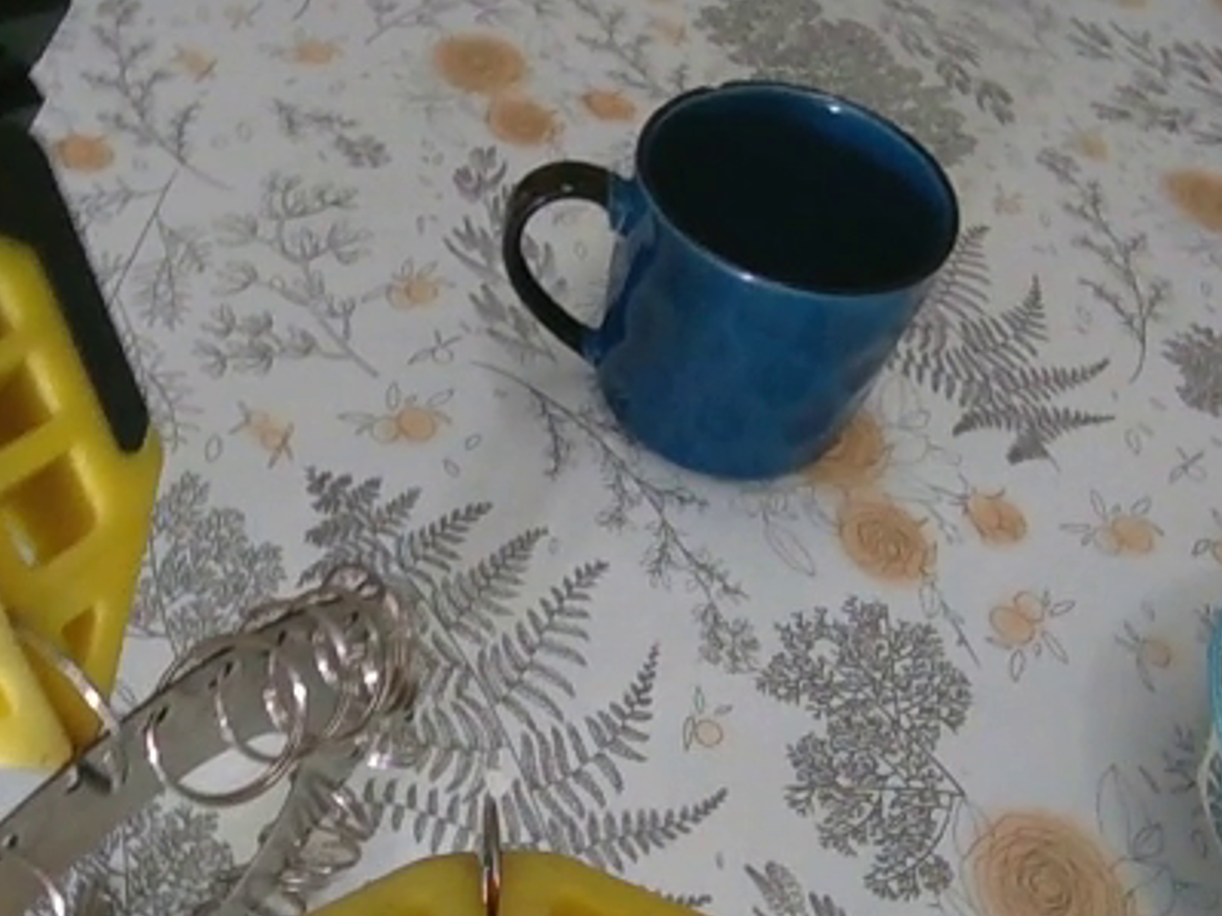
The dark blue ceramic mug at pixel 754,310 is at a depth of 30.2 cm.
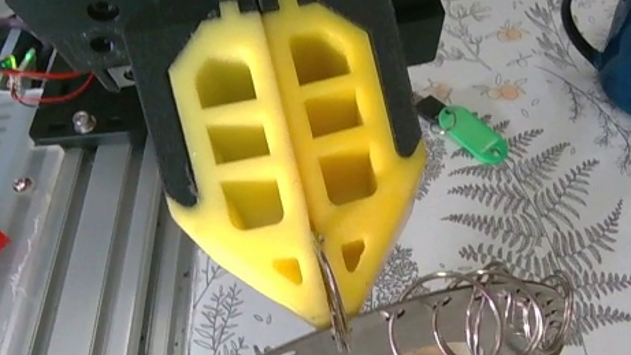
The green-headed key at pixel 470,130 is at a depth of 32.4 cm.
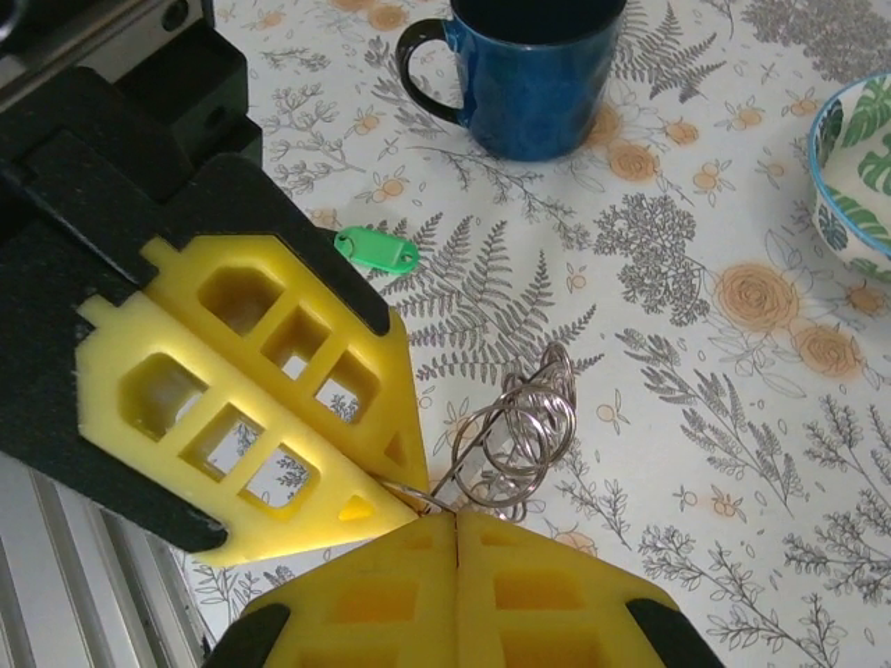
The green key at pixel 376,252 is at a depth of 30.5 cm.
